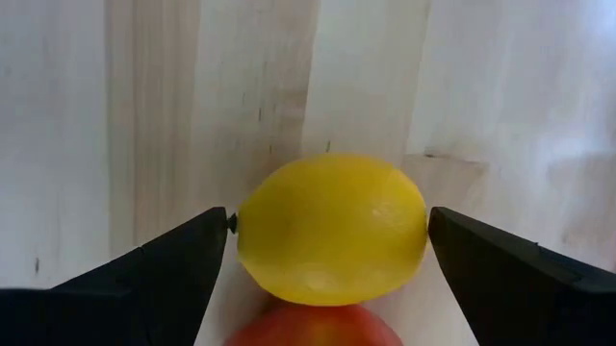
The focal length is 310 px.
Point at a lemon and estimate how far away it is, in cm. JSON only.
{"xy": [332, 230], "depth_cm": 8.9}
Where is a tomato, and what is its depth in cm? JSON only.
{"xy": [298, 325], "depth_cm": 10.3}
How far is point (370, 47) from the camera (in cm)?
12.7
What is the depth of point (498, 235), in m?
0.09
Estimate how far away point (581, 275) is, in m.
0.06
